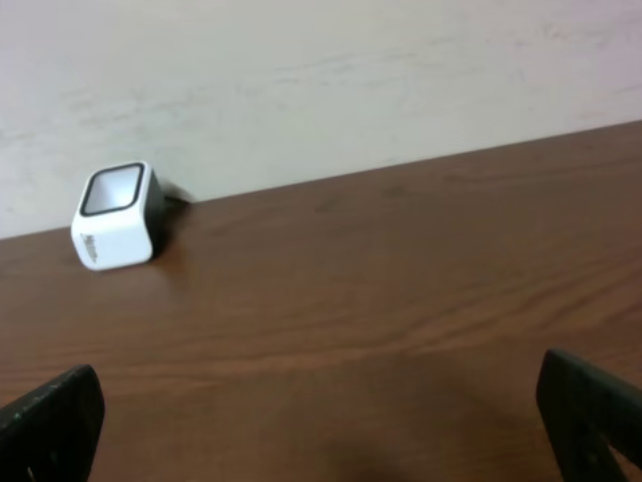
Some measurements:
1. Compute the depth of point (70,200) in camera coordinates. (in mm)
614
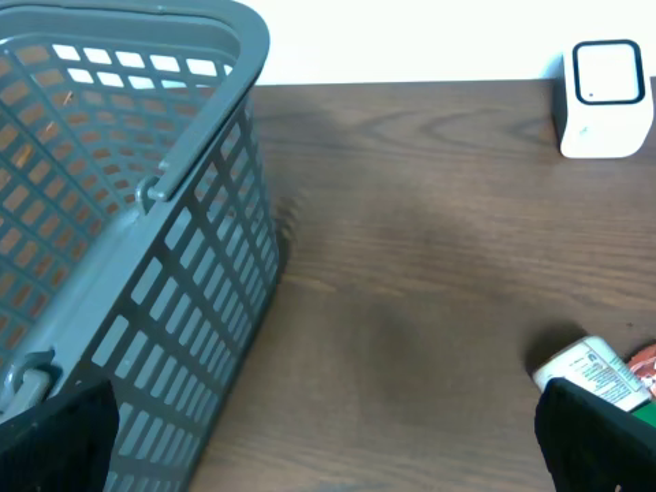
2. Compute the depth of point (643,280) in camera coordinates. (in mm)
445
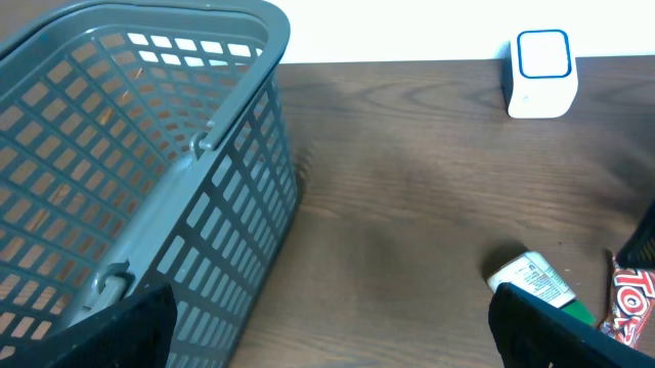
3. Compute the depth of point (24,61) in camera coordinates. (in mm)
327
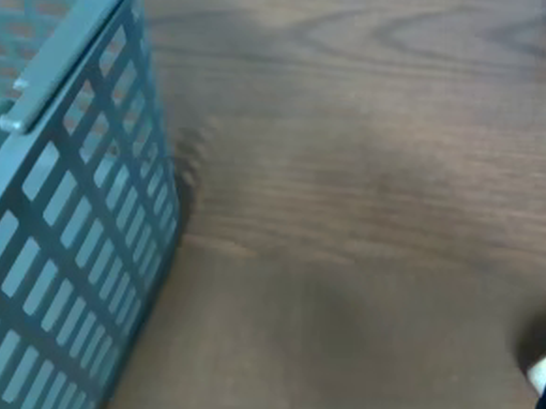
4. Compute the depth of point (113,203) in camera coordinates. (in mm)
331
